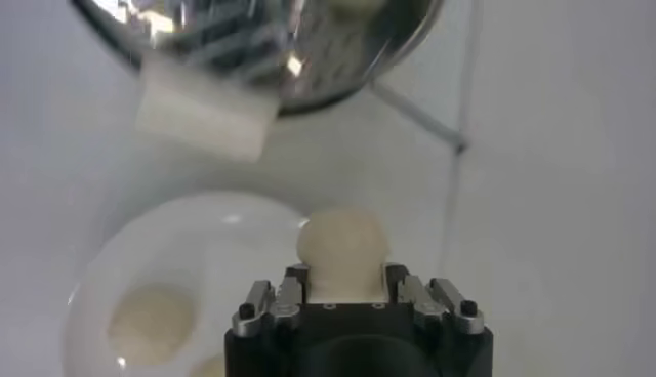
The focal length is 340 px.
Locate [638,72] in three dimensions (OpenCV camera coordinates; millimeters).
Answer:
(614, -245, 668)

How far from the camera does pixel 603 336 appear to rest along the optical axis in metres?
0.630

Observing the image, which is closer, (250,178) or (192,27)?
(192,27)

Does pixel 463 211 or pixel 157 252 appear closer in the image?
pixel 157 252

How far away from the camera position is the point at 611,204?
2.108 ft

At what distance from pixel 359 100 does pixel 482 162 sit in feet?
0.747

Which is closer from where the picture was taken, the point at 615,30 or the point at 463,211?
the point at 463,211

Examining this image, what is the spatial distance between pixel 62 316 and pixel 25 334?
1.30 inches

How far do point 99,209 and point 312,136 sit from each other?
0.834 feet

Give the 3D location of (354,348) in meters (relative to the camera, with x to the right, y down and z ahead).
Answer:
(0.009, 0.059, 0.130)

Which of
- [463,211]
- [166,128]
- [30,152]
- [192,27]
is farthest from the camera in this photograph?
[463,211]

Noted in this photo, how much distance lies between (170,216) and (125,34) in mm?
192

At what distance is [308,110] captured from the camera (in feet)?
0.891

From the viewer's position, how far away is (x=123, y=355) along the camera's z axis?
36.0cm

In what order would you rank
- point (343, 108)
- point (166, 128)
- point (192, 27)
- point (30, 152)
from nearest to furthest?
point (166, 128)
point (192, 27)
point (30, 152)
point (343, 108)

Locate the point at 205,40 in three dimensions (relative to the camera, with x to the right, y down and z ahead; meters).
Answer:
(-0.096, -0.119, 0.258)

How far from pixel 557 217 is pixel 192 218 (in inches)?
23.50

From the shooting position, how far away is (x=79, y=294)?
339mm

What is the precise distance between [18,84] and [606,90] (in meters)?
0.897

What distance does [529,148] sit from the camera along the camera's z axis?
0.571m

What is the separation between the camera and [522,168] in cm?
56.5

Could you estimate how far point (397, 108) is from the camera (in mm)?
484

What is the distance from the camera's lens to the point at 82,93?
353 millimetres
